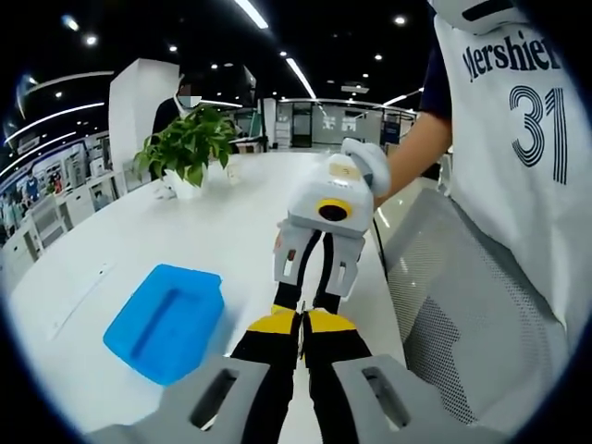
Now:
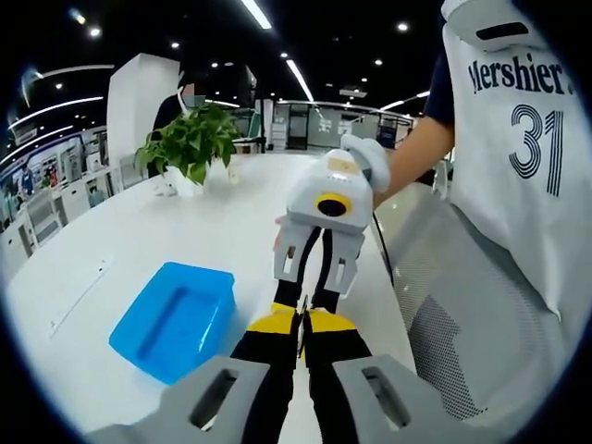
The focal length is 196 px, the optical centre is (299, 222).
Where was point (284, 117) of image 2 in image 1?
[287, 116]
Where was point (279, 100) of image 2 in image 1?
[282, 99]
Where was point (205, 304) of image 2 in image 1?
[197, 306]
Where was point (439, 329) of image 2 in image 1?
[438, 334]
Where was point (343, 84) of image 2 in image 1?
[345, 80]
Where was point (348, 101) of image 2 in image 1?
[350, 97]
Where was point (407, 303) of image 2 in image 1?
[406, 305]
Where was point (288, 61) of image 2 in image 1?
[287, 60]
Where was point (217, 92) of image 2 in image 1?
[219, 93]
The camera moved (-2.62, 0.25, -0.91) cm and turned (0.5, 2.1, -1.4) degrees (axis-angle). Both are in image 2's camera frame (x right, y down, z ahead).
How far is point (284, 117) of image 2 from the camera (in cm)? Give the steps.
Match in image 1: (287, 116)
Lens distortion: too large to triangulate
Depth ≈ 514.0 cm
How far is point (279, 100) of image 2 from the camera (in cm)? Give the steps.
Match in image 1: (282, 99)
Lens distortion: too large to triangulate
Depth ≈ 497.4 cm
